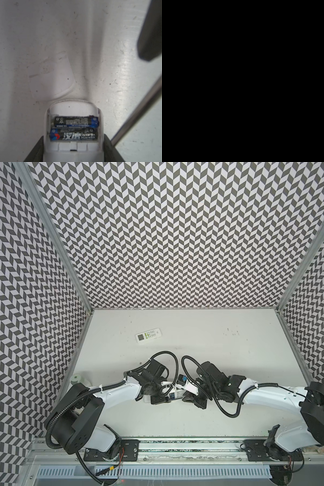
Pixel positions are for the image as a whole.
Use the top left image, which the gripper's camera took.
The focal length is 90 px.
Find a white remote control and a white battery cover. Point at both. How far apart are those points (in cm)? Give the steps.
White remote control: pixel (73, 152), depth ≈ 7.2 cm
White battery cover: pixel (51, 79), depth ≈ 10.0 cm
Offset in the image plane ≈ 6.0 cm
Depth offset = 10.0 - 7.2 = 2.8 cm
Straight-line distance = √(offset in the image plane² + depth offset²) = √(6.0² + 2.8²) = 6.6 cm
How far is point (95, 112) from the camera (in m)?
0.081
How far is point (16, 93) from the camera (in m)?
0.108
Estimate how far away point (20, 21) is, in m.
0.110
